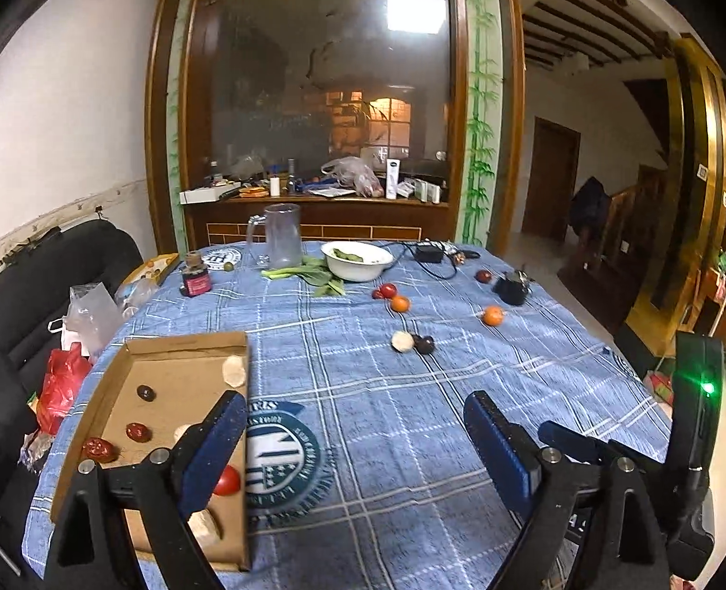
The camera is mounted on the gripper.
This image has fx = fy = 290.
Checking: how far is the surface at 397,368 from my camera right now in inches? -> Estimated at 15.0 inches.
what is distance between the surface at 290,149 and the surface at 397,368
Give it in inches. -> About 46.2 inches.
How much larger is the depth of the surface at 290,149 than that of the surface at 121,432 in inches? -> The gap is 38.1 inches.
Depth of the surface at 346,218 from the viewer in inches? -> 44.4 inches or so.
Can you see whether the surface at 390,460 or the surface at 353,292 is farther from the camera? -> I'd go with the surface at 353,292.
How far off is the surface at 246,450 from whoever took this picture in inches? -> Its depth is about 9.8 inches.
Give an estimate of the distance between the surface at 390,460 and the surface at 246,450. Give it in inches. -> Around 5.7 inches.
